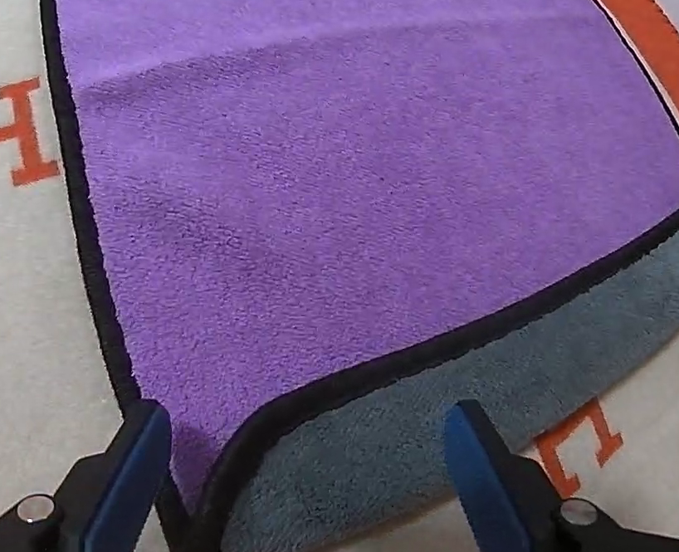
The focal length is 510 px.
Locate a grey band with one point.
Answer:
[416, 416]

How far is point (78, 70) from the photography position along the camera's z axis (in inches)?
5.96

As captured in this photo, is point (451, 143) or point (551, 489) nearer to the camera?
point (551, 489)

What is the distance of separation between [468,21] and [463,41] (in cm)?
1.5

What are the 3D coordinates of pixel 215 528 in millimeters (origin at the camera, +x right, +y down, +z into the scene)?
(-27, 57, 103)

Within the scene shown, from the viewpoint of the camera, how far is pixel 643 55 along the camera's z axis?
0.251 m

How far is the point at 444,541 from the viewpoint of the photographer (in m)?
0.142

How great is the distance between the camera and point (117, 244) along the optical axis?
5.47 inches

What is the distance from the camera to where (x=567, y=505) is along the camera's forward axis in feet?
0.240

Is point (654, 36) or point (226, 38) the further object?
point (654, 36)

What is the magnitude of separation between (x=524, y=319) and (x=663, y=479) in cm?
10.7

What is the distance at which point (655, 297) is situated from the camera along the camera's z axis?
0.167m

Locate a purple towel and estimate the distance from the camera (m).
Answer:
(347,115), 0.172 m

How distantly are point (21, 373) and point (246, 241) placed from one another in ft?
0.257

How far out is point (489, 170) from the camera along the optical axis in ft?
0.594

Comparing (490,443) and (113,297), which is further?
(113,297)

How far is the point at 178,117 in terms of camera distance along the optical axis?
0.511ft

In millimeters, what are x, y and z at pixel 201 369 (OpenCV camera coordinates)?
(-38, 26, 135)

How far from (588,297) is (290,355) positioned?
101mm
